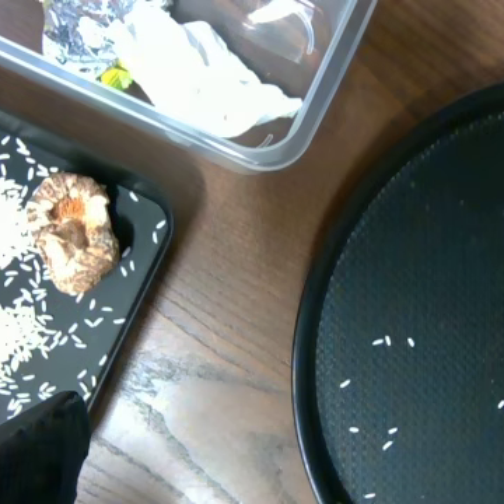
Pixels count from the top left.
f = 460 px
1. Is the white tissue to the gripper's left or to its right?
Left
2. In the wrist image, what vertical offset does the white tissue have from the end effector's pointing axis? (in centimetres)
Up 4.4 cm
3. How far forward until the jaws are level with the white tissue? (in centimetres)
Approximately 18.8 cm
